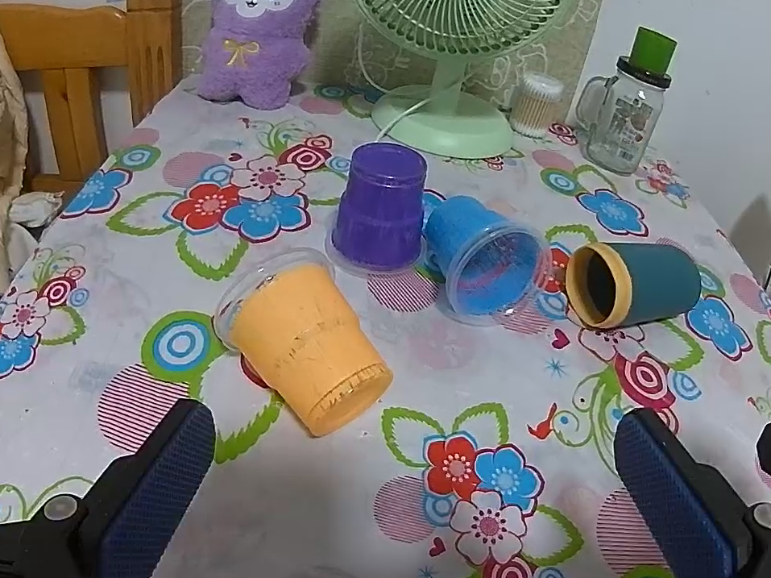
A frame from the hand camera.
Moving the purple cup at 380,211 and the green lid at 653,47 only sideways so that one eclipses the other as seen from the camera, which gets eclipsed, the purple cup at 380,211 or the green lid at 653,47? The green lid.
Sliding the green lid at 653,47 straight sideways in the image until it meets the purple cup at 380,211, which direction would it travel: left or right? Left.
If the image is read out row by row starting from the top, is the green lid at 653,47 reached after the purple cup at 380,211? No.
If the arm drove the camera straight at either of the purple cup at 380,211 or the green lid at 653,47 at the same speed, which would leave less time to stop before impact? The purple cup.
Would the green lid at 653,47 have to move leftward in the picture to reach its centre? Yes.
